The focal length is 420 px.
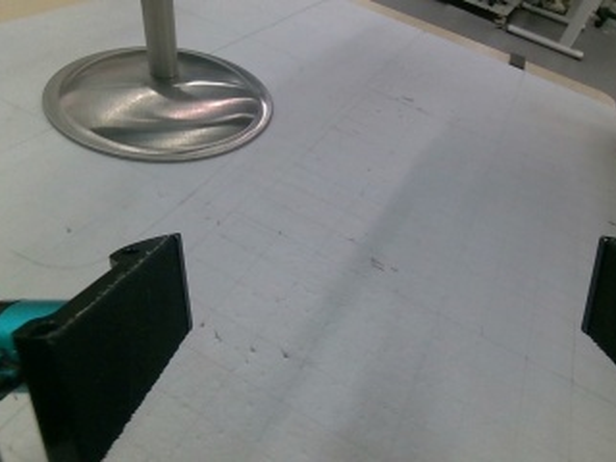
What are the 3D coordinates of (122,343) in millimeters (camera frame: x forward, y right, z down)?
(73, -31, 19)

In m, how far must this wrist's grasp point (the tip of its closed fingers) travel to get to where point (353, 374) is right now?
0.09

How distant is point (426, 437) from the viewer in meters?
0.17

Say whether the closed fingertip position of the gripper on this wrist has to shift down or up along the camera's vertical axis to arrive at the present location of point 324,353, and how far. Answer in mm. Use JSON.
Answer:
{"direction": "down", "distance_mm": 48}

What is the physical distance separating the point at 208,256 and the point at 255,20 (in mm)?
312

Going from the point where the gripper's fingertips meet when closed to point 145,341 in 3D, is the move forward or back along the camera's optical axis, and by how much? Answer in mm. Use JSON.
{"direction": "back", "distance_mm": 33}

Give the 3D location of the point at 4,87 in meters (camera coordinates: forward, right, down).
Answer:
(0.288, -0.195, -0.093)

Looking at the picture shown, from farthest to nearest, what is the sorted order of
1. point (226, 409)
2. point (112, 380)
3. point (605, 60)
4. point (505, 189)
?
1. point (605, 60)
2. point (505, 189)
3. point (226, 409)
4. point (112, 380)

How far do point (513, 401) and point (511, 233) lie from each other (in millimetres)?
119

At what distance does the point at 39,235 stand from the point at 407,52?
1.263 feet

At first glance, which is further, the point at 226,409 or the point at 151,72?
the point at 151,72

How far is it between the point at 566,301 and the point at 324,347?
151mm

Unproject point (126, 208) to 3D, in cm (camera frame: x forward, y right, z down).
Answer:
(23.2, -9.6, -1.2)

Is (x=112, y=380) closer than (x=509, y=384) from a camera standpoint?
Yes

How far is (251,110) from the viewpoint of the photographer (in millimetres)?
310

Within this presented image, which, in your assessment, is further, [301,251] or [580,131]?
[580,131]

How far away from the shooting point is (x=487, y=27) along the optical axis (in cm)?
258.6

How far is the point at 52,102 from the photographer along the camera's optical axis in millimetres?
280

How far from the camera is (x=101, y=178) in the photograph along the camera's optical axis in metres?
0.24

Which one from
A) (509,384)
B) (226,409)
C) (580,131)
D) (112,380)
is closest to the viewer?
(112,380)

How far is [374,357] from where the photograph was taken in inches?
7.54

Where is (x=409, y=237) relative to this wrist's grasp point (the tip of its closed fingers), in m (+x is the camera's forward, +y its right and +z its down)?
(0.137, 0.042, -0.003)

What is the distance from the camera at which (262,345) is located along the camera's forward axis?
0.617 ft

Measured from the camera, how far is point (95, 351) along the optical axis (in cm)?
6.6

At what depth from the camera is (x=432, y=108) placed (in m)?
0.37

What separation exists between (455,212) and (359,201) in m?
0.07
